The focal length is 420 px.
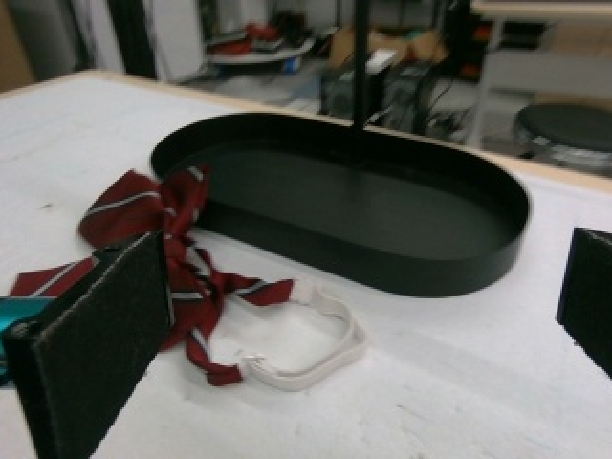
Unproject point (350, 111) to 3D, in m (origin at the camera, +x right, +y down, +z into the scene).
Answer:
(0.174, -0.451, 1.589)

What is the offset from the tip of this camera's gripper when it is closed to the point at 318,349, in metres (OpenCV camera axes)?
(-0.006, 0.056, 0.105)

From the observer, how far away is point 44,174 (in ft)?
1.241

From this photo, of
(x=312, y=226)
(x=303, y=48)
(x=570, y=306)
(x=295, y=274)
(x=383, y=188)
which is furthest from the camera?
(x=303, y=48)

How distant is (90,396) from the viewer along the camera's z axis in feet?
0.213

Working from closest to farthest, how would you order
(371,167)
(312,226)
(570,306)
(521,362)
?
1. (570,306)
2. (521,362)
3. (312,226)
4. (371,167)

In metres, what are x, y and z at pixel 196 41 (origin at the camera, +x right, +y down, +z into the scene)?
(-0.641, -1.103, 2.443)

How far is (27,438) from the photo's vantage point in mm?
179

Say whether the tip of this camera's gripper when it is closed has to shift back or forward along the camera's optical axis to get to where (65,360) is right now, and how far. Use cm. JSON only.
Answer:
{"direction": "back", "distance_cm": 5.3}

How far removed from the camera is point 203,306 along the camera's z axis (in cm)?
21.1

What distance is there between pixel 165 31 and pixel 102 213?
7.587 feet

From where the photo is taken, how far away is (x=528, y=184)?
35.2cm

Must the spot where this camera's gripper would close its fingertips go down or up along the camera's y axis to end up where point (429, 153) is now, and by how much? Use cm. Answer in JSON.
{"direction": "up", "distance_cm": 7.1}

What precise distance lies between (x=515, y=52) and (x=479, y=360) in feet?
5.628

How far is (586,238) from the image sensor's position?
0.083 metres

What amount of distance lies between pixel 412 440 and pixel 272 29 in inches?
119.74

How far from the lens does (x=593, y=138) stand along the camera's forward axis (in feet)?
3.093

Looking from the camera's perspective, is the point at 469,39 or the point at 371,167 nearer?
the point at 371,167

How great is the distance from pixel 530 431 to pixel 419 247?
131 mm

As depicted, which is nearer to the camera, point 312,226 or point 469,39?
point 312,226

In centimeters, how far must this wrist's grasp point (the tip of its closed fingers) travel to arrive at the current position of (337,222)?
19.7

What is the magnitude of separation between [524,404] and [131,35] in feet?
4.793

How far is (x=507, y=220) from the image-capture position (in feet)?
0.983

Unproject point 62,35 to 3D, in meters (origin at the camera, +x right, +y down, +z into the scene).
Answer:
(-1.109, -0.885, 1.914)

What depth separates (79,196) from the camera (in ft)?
1.137

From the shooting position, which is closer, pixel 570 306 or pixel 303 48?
pixel 570 306

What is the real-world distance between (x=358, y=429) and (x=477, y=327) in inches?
3.54
